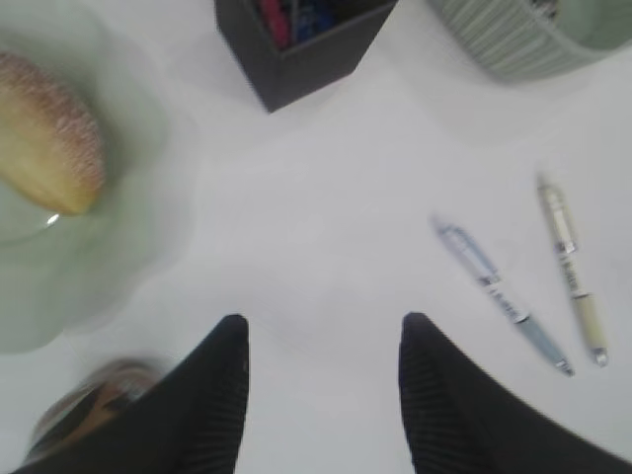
1. Estimate the extra distance from the camera to the point at (614, 374) compared with the point at (171, 445). (Unit: cm)
roughly 29.0 centimetres
2. Hey, which is nearer the camera, the point at (306, 69) or the point at (503, 237)?
the point at (306, 69)
3. How far is the point at (292, 452) from me, looking through this camera in cm?
roughly 32.0 centimetres
4. Does the point at (39, 395) sit beyond the 50 centimetres mark from the camera?
no
5. What's the as-the-crow-flies distance from the point at (292, 452) to the point at (39, 395) in cm?
roughly 16.2 centimetres
6. What is the Euclidean distance between the point at (503, 237) and the point at (306, 69) in cm?
roughly 18.8 centimetres
7. For this image, determine the depth of the point at (285, 118). (Unit: cm)
roughly 33.6 centimetres
